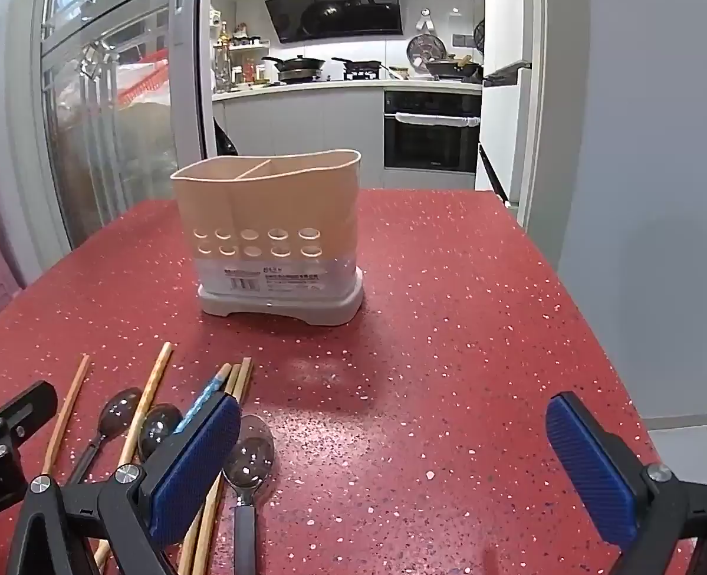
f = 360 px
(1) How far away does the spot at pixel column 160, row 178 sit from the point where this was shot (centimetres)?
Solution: 87 cm.
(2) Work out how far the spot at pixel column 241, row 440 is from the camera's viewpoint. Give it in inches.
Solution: 8 in.
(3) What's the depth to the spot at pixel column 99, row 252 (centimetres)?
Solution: 50 cm.
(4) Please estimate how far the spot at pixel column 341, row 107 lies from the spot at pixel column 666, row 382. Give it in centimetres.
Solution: 197 cm.
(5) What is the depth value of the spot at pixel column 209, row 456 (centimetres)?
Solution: 8 cm.
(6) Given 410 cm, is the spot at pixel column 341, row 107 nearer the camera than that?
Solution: Yes.
